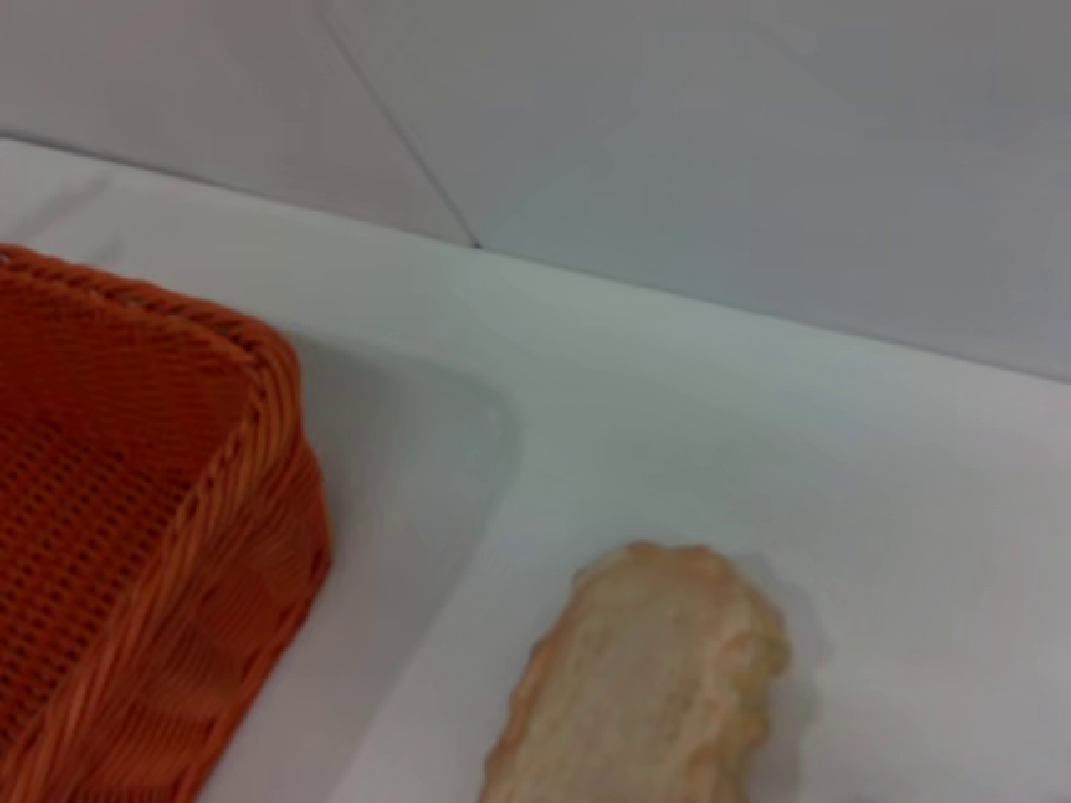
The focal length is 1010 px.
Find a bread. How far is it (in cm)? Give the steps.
Location: (638, 706)
Edge pixels: (526, 673), (777, 673)
Size in pixels = 777 - 526 = 251 px
True size ~ 6.5 cm
Depth = focal length * true size / size in pixels = 1010 * 6.5 / 251 = 26.2 cm
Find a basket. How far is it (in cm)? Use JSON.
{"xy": [136, 539], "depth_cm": 37.8}
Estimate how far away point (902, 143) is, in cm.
24.8
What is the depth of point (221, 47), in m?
0.388
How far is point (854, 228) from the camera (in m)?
0.284
